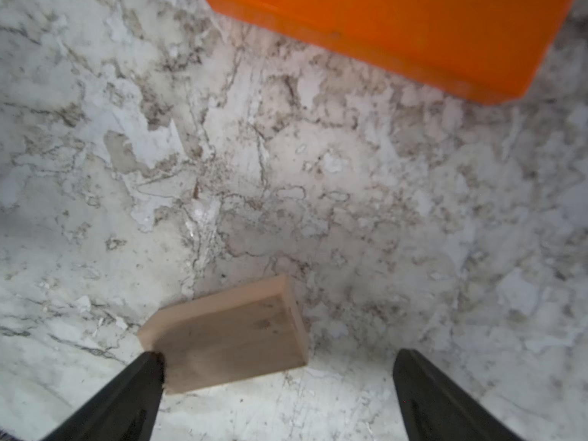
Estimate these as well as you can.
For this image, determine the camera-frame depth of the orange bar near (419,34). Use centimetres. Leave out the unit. 6.6
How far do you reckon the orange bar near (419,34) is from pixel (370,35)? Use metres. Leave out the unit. 0.012
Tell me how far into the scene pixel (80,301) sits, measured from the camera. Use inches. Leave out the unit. 4.1
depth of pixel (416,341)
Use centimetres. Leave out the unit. 10.2
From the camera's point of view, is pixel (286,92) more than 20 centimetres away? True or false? false
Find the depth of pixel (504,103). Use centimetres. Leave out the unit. 8.2
